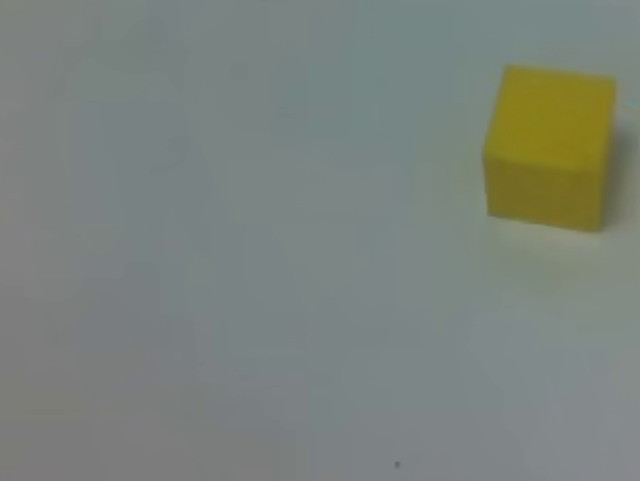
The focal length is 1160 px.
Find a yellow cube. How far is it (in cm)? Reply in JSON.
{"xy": [552, 123], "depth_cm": 39.1}
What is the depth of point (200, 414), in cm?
37.7
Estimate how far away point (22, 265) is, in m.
0.42
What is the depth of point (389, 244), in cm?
41.0
